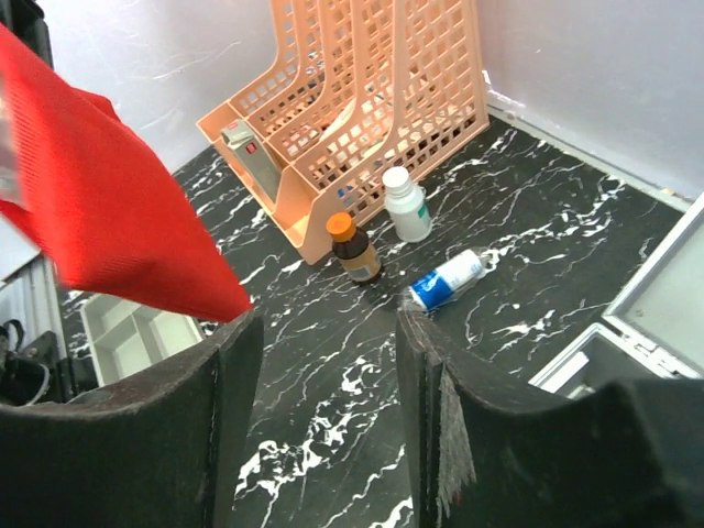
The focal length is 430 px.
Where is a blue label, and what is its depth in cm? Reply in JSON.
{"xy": [431, 288], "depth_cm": 46.8}
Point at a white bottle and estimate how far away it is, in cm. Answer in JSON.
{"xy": [404, 200], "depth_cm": 48.5}
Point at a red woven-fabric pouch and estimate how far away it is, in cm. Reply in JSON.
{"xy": [103, 208], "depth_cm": 14.3}
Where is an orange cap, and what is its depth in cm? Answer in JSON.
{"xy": [341, 226], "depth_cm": 46.2}
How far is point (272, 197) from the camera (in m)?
0.608
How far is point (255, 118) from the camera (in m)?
0.670
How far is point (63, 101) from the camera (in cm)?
14.9
